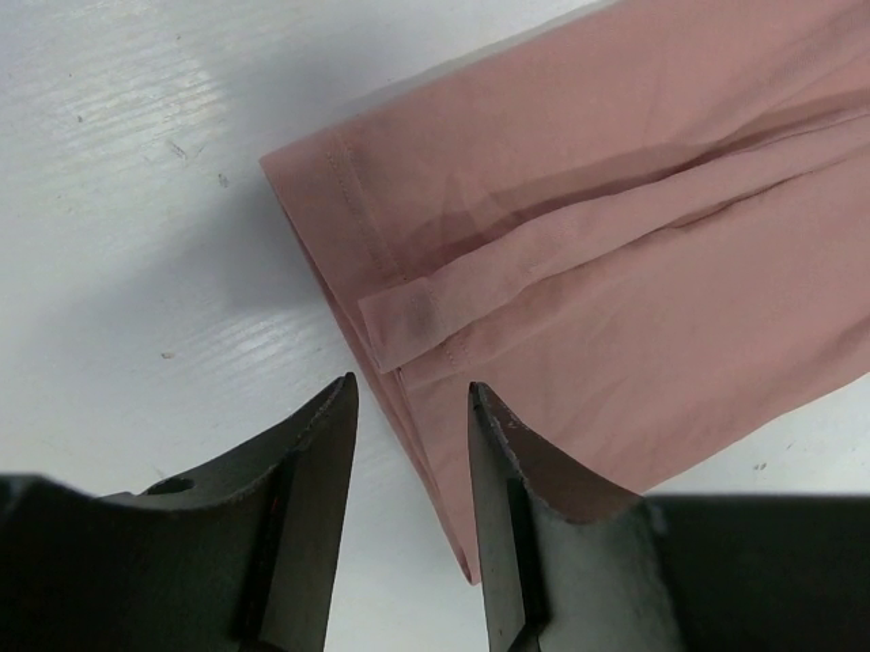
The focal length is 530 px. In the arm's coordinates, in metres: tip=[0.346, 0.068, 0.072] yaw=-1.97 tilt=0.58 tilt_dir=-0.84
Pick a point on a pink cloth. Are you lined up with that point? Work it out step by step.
Pink cloth: at (608, 223)
Spot straight below the gripper: (386, 343)
Offset right in the image: about 0.088 m
Offset up in the image: about 0.037 m
Image right, in the arm's axes = (cos(yaw), sin(yaw)) = (cos(-1.97), sin(-1.97)) = (-0.389, -0.921)
Image up, in the arm's axes = (-sin(yaw), cos(yaw)) = (0.921, -0.389)
Move = offset right * image right + offset up * image up = 0.088 * (-0.389, -0.921) + 0.037 * (0.921, -0.389) = (0.000, -0.095) m
Goal = tip + move = (0.346, 0.068) + (0.000, -0.095) = (0.346, -0.027) m
Distance to move = sqrt(0.000^2 + (-0.095)^2) = 0.095 m
Lined up (within 0.02 m)? 0.095 >= 0.02, so no
